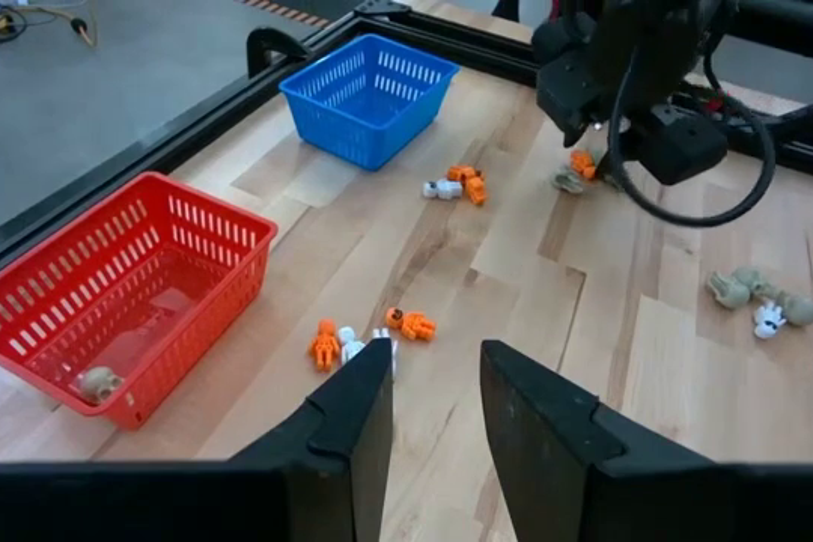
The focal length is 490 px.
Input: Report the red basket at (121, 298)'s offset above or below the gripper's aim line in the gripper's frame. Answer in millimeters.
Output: It's 74 mm down.
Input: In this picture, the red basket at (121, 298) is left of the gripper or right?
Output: Hmm, left.
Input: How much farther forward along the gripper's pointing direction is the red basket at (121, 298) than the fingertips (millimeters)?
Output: 213 mm ahead.
